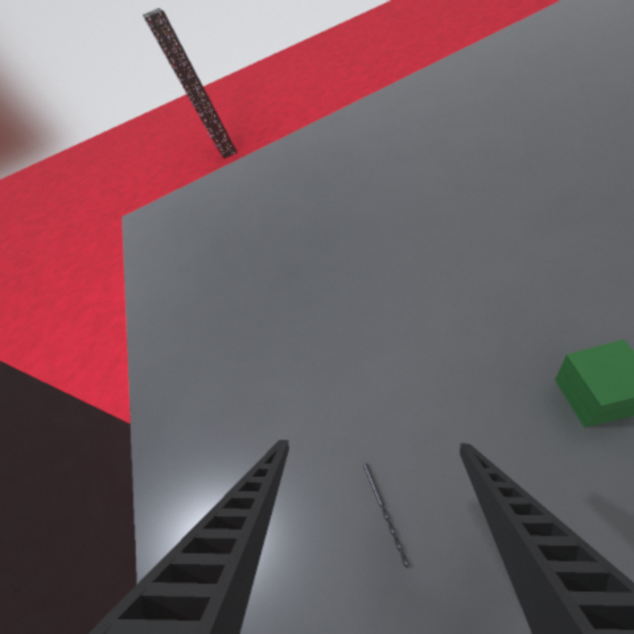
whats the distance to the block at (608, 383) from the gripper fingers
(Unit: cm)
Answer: Around 14.4cm to the block at (608, 383).
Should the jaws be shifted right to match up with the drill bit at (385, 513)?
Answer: yep
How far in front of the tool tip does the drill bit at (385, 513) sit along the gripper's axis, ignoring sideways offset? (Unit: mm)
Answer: The drill bit at (385, 513) is 48mm ahead.
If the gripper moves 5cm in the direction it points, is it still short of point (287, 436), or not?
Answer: yep
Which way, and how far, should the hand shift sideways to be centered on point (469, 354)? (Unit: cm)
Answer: 7.9cm to the right to line up with point (469, 354).
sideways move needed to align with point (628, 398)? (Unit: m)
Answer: Something like 0.140m to the right.
